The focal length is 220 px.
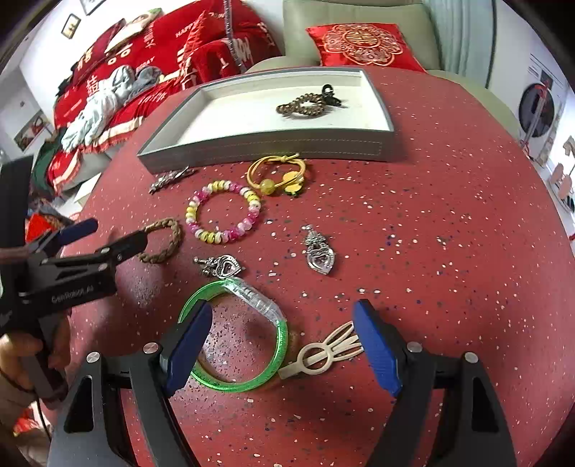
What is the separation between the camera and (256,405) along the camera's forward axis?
0.111 meters

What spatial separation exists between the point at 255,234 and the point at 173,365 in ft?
0.394

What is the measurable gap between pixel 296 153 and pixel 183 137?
192 mm

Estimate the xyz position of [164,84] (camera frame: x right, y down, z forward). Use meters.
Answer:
(-0.668, -0.913, 0.876)

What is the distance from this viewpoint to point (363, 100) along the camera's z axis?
0.821 ft

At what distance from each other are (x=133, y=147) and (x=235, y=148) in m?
0.282

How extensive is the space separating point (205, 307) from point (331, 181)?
14.5 centimetres

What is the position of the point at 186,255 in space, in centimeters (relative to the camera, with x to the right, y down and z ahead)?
(-8.0, 0.9, 17.4)

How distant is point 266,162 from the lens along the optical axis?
0.211 metres

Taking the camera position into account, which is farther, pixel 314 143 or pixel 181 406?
pixel 314 143

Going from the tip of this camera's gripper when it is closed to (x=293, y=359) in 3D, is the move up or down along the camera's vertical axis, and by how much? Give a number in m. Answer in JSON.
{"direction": "down", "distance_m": 0.033}

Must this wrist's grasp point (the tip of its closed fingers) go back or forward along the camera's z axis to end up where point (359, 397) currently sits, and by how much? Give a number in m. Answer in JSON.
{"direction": "back", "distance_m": 0.025}

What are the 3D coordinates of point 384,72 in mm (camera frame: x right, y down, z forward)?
(216, -360, 317)

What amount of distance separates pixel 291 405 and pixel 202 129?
335mm

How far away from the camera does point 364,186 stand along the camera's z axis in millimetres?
177

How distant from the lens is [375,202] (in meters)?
0.168

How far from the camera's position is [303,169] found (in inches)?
7.15

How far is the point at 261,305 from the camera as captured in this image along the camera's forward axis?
5.10 inches

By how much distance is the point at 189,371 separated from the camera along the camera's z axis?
0.077 meters

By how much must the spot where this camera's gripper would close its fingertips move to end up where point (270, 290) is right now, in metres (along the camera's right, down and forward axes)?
(-0.008, -0.006, 0.019)

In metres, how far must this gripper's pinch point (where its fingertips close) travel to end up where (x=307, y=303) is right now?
0.019

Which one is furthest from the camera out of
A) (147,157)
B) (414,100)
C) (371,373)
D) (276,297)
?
(414,100)

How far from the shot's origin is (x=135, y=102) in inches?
32.31

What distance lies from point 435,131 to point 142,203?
379 millimetres

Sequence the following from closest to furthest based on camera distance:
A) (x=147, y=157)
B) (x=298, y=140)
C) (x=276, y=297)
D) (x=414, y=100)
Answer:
(x=276, y=297) < (x=298, y=140) < (x=147, y=157) < (x=414, y=100)

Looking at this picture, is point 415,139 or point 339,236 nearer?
point 339,236

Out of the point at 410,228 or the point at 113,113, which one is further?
the point at 113,113
